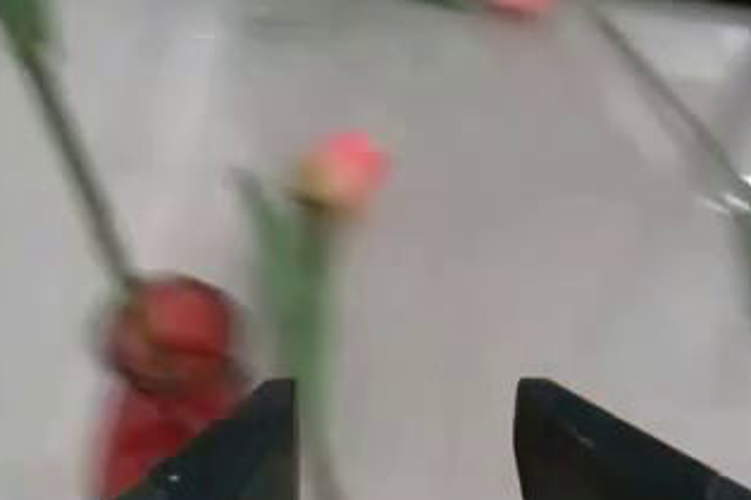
- As a shutter curtain closes across the frame starting from the left, which is hidden last, the flower located at (342, 170) or the red vase?
- The flower
- A lid slides in horizontally and hides the red vase only after hiding the flower located at (342, 170). From which side of the image does it enter: right or left?
- Right
- If the gripper always grabs whichever remaining object is closest to the camera, would it grab the flower located at (342, 170) earlier than the red vase?
- No
- If a sonar at the camera pinged, whose echo would come back last, the red vase or the flower located at (342, 170)?
- The flower
